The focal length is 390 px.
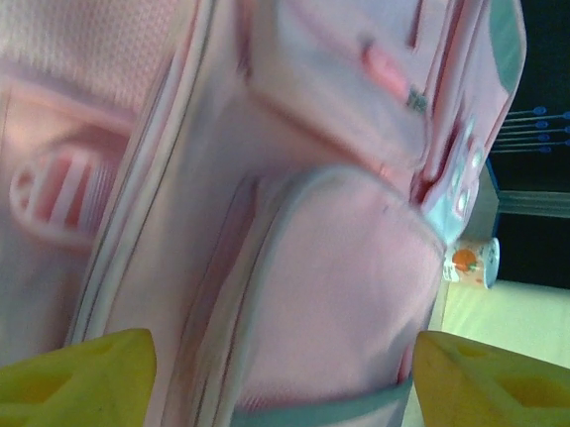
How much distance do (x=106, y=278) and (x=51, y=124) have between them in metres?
0.058

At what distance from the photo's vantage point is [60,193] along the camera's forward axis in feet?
0.428

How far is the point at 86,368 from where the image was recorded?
7.1 cm

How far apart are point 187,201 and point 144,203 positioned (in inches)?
0.59

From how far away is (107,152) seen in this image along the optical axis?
14.0 cm

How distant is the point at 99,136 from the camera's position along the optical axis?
139mm

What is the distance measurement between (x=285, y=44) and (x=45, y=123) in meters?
0.086

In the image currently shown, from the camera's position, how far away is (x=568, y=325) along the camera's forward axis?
508 millimetres

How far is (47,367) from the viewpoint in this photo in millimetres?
71

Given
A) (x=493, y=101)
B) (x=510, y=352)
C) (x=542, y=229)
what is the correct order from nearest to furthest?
(x=510, y=352), (x=493, y=101), (x=542, y=229)

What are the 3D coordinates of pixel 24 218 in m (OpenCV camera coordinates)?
(-0.087, 0.002, 0.126)

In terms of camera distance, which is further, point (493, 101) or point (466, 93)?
point (493, 101)

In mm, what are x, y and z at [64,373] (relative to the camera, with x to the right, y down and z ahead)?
(-41, 30, 70)

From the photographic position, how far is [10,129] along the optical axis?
123mm

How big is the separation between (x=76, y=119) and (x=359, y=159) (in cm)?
11.2

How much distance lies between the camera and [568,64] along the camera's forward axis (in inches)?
21.05

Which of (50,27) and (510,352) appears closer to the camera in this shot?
(510,352)

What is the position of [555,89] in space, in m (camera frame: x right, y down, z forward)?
(0.406, -0.186, 0.579)

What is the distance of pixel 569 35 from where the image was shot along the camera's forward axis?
0.495 m

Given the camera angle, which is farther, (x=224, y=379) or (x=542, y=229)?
(x=542, y=229)

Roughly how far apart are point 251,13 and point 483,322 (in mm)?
582

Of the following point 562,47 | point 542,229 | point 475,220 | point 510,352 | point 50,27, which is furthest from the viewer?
point 542,229

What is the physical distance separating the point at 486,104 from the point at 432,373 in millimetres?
248
